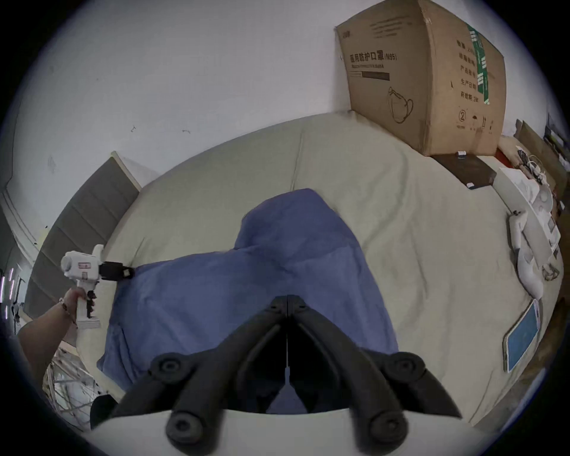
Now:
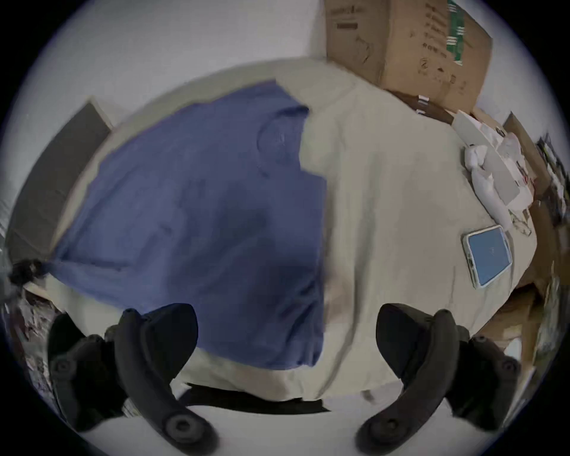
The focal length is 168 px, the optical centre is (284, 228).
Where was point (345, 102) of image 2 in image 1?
[410, 200]
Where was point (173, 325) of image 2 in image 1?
on the gripper
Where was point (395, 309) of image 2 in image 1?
on the gripper
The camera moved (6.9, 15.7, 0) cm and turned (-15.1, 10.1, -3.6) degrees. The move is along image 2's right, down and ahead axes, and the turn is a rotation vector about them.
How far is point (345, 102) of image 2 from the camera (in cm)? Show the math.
In image 1: (410, 200)
Lens distortion: too large to triangulate
Depth by eye ≈ 28.0 cm
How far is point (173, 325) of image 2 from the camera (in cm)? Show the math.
In image 1: it moves with the camera, so can't triangulate
Depth by eye ≈ 7.7 cm
